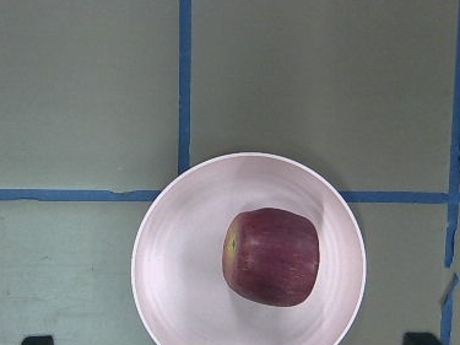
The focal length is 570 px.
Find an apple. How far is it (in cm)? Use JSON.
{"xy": [271, 243], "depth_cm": 42.1}
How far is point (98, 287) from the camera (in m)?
0.50
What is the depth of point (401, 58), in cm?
49.4
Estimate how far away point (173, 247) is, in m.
0.49
